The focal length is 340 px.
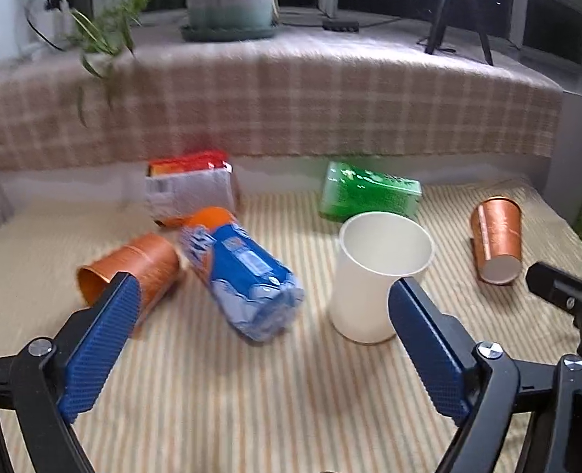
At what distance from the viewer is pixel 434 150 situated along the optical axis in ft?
1.474

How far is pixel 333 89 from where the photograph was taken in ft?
1.213

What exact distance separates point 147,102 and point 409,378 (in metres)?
0.393

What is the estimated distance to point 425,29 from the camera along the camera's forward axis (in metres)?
1.028

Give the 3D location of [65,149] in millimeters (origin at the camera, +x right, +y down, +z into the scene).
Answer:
(-290, -104, 354)

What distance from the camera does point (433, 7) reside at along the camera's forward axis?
984mm

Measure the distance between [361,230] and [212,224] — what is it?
13.5cm

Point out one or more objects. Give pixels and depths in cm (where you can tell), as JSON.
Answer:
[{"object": "blue bottle", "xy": [241, 276], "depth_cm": 26.2}, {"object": "white cup", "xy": [381, 276], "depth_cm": 22.9}, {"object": "orange cup", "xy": [137, 269]}, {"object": "red-and-white packet", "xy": [189, 191], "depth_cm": 35.1}]

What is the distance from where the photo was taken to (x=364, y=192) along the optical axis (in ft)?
1.272

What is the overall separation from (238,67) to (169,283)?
242 mm

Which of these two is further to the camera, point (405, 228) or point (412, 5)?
point (412, 5)

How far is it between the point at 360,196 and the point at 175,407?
0.965 ft

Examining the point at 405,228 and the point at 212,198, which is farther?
the point at 212,198

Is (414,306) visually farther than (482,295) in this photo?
No

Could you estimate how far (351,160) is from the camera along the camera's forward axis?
0.438 m

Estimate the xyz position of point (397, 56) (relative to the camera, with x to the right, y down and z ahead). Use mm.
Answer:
(141, -221, 368)

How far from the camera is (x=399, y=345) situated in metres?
0.286

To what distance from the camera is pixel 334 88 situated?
36.9 cm
